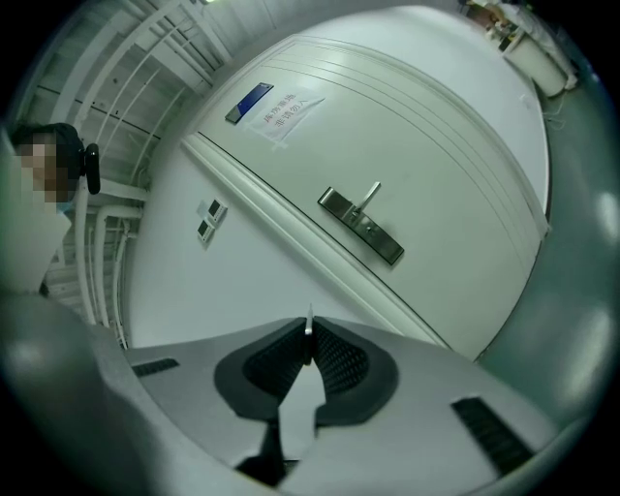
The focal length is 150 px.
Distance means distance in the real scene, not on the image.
* **spatial distance the spot at (x=184, y=233) to the spot at (x=275, y=127):** 668 millimetres.
* **distance camera to the spot at (x=275, y=127):** 494 millimetres.
* **the spot at (x=234, y=323) camera range:** 575 millimetres.
* **dist the spot at (x=234, y=323) to the spot at (x=384, y=207):** 766 millimetres.
* **3D distance between the spot at (x=319, y=262) and the spot at (x=228, y=201):** 449 millimetres.
* **farther from viewpoint the spot at (x=228, y=201) vs the spot at (x=384, y=207):** The spot at (x=228, y=201).
